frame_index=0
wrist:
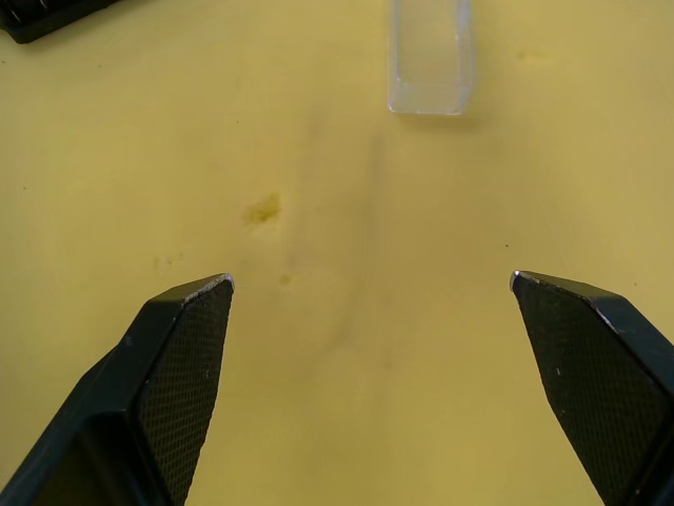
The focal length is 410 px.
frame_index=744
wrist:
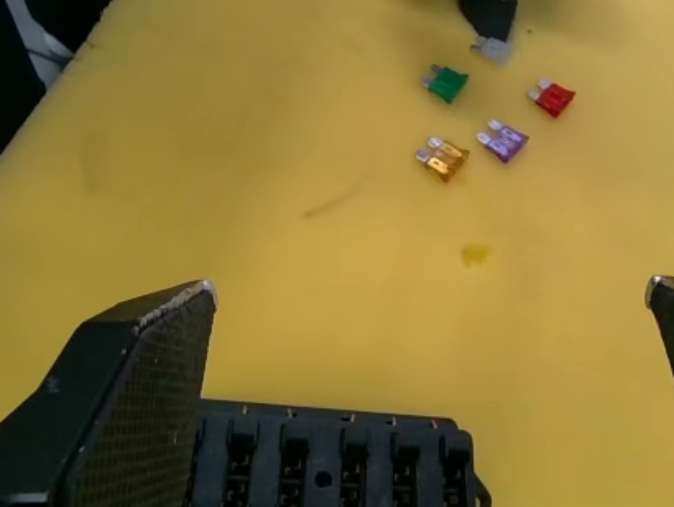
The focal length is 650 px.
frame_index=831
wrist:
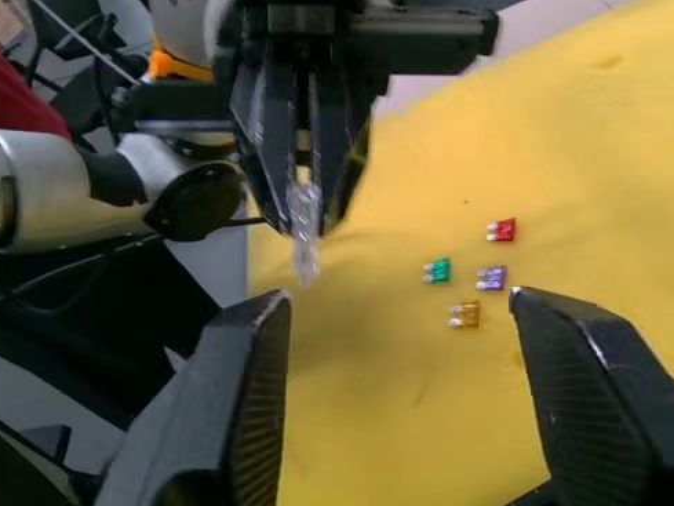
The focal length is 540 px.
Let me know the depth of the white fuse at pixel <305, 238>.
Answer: 11.5 centimetres
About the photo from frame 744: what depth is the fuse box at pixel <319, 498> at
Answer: 17.8 centimetres
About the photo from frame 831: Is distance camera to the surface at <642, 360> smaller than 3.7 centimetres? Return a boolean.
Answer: False
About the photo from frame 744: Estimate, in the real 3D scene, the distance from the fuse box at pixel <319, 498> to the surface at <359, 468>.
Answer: 1.5 centimetres
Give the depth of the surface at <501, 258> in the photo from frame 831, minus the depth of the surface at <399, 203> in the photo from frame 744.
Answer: 10.2 centimetres
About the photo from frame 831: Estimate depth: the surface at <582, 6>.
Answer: 54.9 centimetres
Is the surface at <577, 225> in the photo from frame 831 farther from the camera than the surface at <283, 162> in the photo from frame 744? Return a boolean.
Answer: True
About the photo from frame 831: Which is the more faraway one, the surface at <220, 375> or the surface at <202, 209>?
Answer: The surface at <202, 209>
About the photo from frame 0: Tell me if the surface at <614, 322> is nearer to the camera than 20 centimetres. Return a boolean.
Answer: True
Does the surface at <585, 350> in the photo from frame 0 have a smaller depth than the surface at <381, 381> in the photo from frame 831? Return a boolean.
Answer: True
